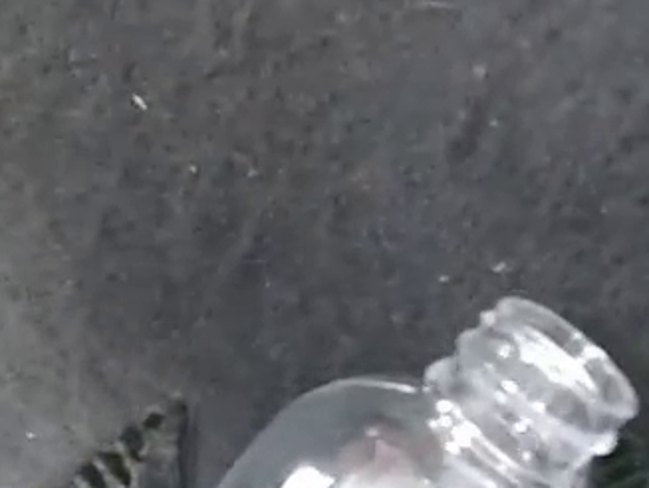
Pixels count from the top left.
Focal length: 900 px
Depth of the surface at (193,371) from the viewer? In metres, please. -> 0.136 m
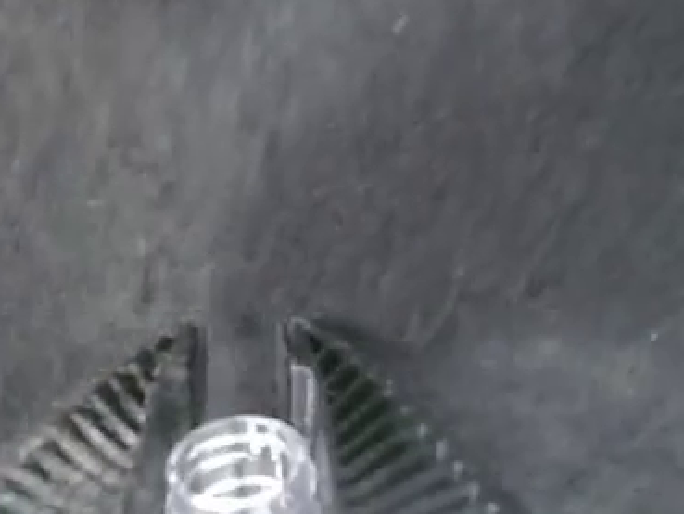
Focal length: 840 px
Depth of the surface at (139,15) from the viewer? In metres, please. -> 0.114 m
